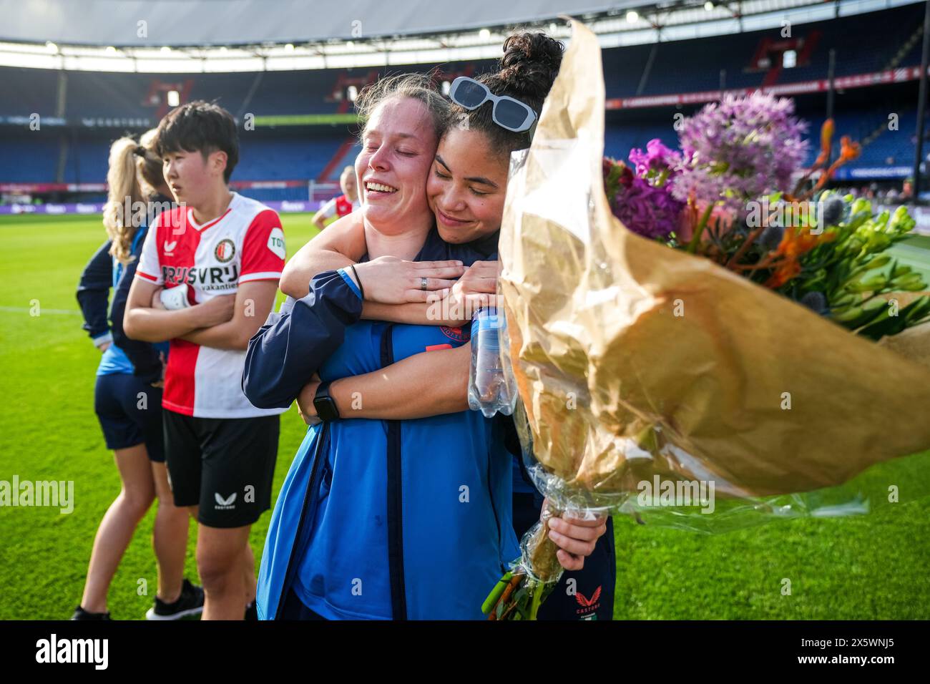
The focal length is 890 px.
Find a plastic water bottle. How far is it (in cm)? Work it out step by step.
Location: (489, 365)
Edges: (486, 307), (492, 415)
Apparent size = sqrt((492 - 486)^2 + (415 - 307)^2) = 108 px
Real size: about 17.3 cm
Distance = focal length * real size / apparent size = 890 * 17.3 / 108 = 142.6 cm
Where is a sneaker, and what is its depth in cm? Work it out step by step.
Location: (179, 606)
Edges: (145, 618), (203, 594)
Apparent size = sqrt((203 - 145)^2 + (618 - 594)^2) = 63 px
Real size: about 19.6 cm
Distance = focal length * real size / apparent size = 890 * 19.6 / 63 = 276.9 cm
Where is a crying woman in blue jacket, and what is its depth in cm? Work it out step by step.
Location: (393, 393)
Edges: (383, 616), (406, 81)
Apparent size = sqrt((406 - 383)^2 + (616 - 81)^2) = 535 px
Real size: about 96.3 cm
Distance = focal length * real size / apparent size = 890 * 96.3 / 535 = 160.2 cm
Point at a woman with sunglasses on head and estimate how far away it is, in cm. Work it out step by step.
Location: (405, 280)
Edges: (428, 615), (511, 38)
Apparent size = sqrt((511 - 428)^2 + (615 - 38)^2) = 583 px
Real size: about 101.6 cm
Distance = focal length * real size / apparent size = 890 * 101.6 / 583 = 155.1 cm
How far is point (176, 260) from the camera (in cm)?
257.3
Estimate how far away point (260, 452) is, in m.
2.527
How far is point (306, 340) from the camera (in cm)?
152.1
